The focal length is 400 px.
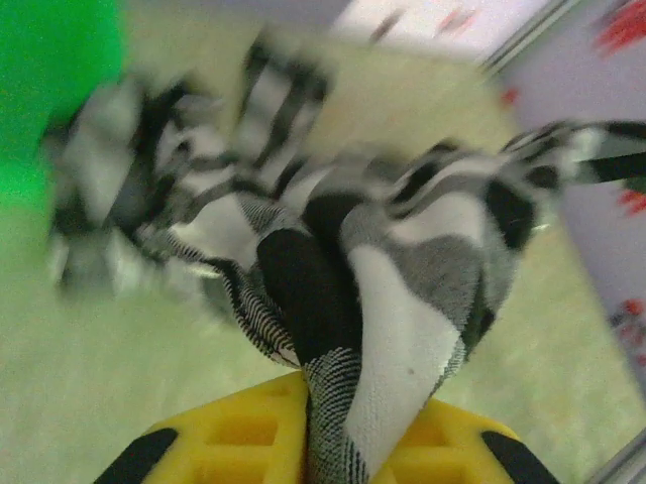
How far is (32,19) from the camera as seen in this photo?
0.383 metres

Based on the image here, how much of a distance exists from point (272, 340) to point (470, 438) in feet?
0.148

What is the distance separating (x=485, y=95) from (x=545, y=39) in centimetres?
15.0

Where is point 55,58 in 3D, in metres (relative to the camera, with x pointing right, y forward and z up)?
(-0.265, 0.388, 0.181)

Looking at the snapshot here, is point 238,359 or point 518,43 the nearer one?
point 238,359

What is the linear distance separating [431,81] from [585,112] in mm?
289

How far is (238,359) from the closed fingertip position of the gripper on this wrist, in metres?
0.295

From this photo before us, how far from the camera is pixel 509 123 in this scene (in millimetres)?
764

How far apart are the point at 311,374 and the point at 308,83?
522 millimetres

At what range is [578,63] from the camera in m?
0.705

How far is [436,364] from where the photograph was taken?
0.219 ft

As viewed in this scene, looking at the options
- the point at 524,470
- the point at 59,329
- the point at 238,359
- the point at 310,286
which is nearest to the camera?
the point at 524,470

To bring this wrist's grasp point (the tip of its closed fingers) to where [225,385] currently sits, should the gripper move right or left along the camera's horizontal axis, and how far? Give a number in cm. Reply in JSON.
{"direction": "left", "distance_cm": 8.8}

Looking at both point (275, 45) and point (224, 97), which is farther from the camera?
point (275, 45)

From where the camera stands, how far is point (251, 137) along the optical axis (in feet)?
1.537

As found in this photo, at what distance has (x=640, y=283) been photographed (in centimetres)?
67.2

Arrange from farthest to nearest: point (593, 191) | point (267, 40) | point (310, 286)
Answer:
point (593, 191), point (267, 40), point (310, 286)

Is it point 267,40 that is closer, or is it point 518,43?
point 267,40

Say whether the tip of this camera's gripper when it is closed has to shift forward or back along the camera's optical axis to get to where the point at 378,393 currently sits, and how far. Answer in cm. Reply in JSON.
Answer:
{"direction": "back", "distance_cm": 3.2}

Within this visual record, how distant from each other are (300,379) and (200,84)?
45.8 cm

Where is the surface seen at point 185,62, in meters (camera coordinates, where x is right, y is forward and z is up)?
(-0.162, 0.464, 0.212)

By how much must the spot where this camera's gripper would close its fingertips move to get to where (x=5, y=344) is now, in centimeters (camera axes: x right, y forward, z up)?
(-23.9, 19.9, -4.7)

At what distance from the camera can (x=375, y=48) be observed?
648mm

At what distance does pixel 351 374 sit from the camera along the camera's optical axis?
0.221 feet

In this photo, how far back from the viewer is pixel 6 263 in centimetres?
31.3

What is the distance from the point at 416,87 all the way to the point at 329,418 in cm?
68.2

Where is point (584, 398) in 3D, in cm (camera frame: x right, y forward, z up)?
(38.0, 56.9, -22.8)
